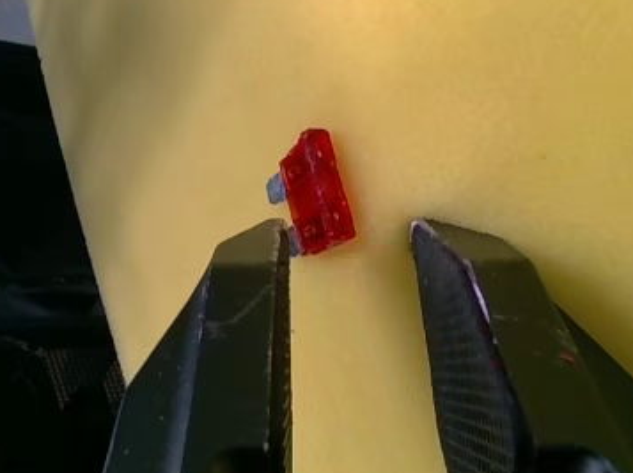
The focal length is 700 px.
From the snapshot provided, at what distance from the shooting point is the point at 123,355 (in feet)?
0.77

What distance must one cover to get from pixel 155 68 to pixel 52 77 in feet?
0.38

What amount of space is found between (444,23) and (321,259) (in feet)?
0.16

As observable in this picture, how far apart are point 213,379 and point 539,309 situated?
1.36 inches

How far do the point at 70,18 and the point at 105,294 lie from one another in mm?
102

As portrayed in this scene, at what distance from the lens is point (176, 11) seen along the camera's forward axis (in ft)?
0.56

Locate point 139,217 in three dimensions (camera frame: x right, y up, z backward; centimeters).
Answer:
(-5.2, 0.6, -20.3)

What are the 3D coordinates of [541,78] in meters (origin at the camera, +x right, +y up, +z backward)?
(0.028, 0.020, -0.086)

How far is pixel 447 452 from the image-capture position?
0.09 m

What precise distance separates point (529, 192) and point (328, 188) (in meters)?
0.04

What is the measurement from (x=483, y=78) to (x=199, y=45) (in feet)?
0.29

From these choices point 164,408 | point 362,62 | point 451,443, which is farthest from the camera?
point 362,62

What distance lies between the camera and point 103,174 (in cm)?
22.8

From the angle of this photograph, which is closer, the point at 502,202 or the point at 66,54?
the point at 502,202

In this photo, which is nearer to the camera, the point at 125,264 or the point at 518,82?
the point at 518,82

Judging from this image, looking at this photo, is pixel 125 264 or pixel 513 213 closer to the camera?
pixel 513 213

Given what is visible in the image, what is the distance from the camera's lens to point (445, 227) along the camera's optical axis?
97 mm

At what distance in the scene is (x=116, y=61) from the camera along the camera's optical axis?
0.21 meters

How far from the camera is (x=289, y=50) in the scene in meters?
0.13

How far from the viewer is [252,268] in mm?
83

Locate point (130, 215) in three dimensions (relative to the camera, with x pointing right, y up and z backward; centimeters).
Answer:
(-5.6, 0.7, -20.9)

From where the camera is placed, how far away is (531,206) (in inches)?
3.50

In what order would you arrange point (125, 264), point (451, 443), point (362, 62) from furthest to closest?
point (125, 264)
point (362, 62)
point (451, 443)
